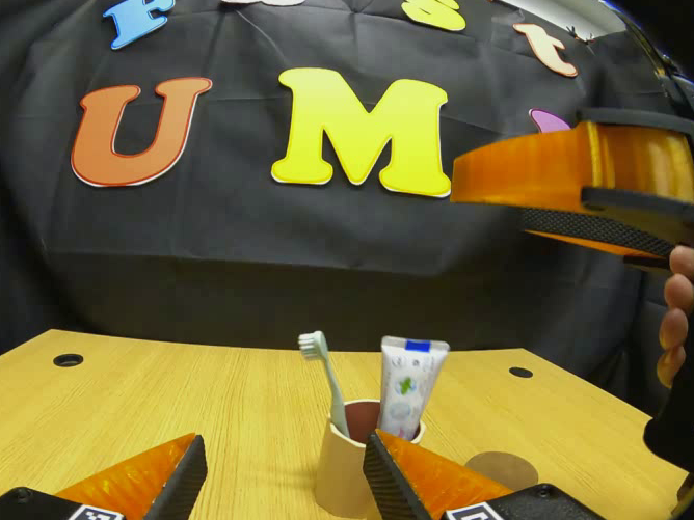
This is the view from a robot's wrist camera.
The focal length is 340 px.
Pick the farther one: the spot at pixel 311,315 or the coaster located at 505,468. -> the spot at pixel 311,315
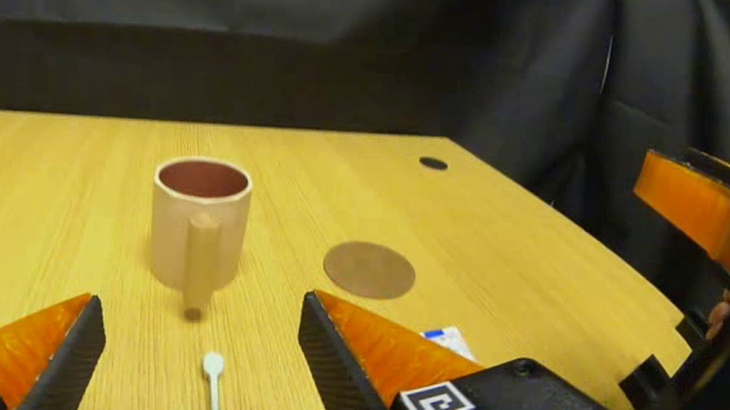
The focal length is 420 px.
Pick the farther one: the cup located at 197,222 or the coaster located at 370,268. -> the coaster
